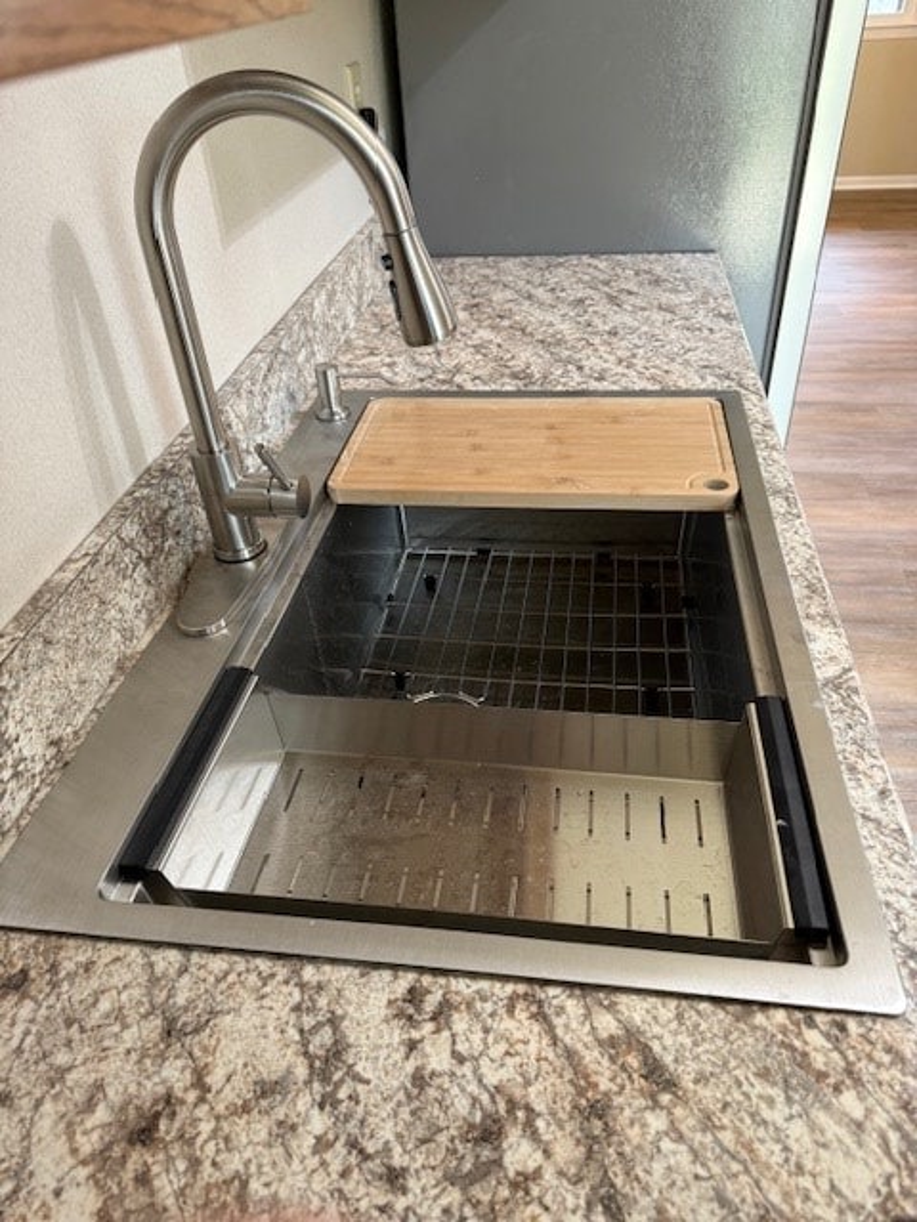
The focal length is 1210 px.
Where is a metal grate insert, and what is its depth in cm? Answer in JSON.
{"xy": [535, 632], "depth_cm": 133.7}
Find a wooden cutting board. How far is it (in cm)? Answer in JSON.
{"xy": [539, 453], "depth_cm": 132.2}
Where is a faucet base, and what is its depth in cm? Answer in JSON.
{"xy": [220, 589], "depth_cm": 115.0}
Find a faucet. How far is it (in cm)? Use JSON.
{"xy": [176, 304], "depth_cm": 102.7}
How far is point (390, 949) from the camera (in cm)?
84.8
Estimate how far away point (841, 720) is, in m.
0.97
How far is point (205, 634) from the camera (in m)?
1.10
